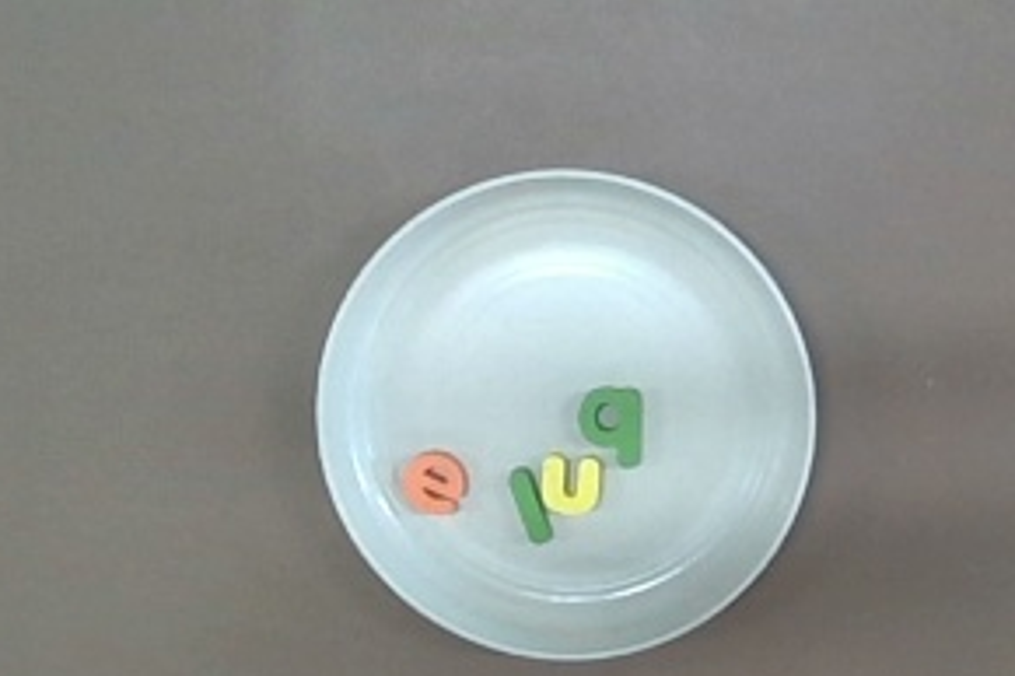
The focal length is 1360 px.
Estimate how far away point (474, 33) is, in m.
0.54
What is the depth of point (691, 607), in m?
0.55
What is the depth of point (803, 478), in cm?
53.7
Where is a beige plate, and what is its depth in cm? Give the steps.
Location: (540, 281)
Endpoints: (391, 239), (742, 590)
Apparent span = sqrt((742 - 391)^2 + (590 - 239)^2) = 496 px
Physical span ≈ 19.8 cm
Depth = focal length * physical span / apparent span = 1360 * 19.8 / 496 = 54.3 cm
